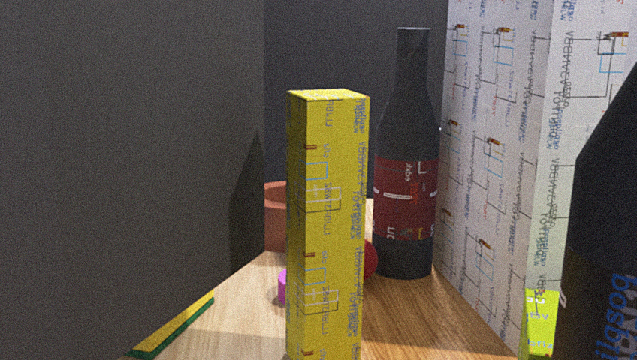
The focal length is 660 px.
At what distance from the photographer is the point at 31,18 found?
223 millimetres

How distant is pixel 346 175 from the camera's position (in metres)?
0.423

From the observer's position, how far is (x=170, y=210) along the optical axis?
1.181ft

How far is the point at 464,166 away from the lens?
57.0cm

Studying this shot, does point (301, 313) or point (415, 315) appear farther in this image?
point (415, 315)

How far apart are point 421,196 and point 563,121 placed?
182mm

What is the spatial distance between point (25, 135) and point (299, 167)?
0.217 metres

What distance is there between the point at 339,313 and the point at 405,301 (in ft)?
0.466

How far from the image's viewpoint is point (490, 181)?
52.0 cm

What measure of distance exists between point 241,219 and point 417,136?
0.690 feet

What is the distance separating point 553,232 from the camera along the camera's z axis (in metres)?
0.462

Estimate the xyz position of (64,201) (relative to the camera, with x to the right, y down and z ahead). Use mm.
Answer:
(-110, 9, 284)

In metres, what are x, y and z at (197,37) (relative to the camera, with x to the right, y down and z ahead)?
(-0.067, -0.080, 0.367)

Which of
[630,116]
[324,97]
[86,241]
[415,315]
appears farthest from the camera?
[415,315]

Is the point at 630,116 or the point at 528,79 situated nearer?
the point at 630,116

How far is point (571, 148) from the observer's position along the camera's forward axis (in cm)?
44.8

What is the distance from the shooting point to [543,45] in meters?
0.433
